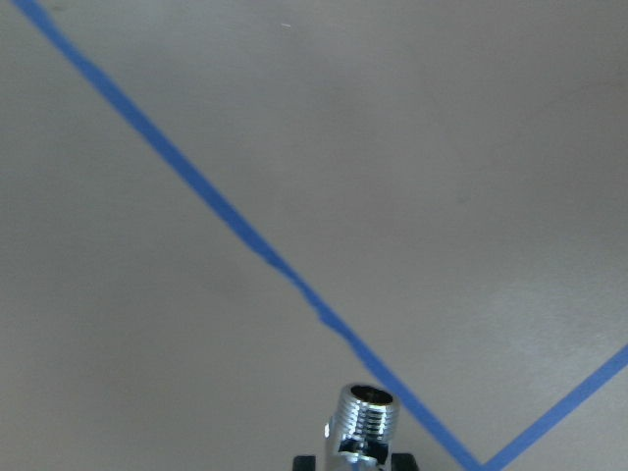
1. Let me know the depth of the spot at (67, 309). Answer in centimetres. Tell me briefly.
Somewhere near 25.2 cm.
2. Distance of the spot at (216, 141) from the lens (centimetres)? Tell me briefly.
About 24.2 cm from the camera.
3. Estimate how far from the lens the spot at (82, 89) is. Answer in centimetres. Answer in a sentence.
The spot at (82, 89) sits about 23.7 cm away.
4. Range to the spot at (109, 395) (centimetres)? Answer in a sentence.
It's about 25.9 cm away.
5. What depth would a depth sensor at the camera report for the spot at (68, 87) (centimetres)? Answer in a sentence.
Its depth is about 23.7 cm.
6. Check whether the distance from the camera to the spot at (338, 197) is below 30 cm. Reply YES or NO.
YES
7. How far is the spot at (130, 392) from me, looking through this camera (centimetres)? Tell me briefly.
Approximately 25.8 cm.
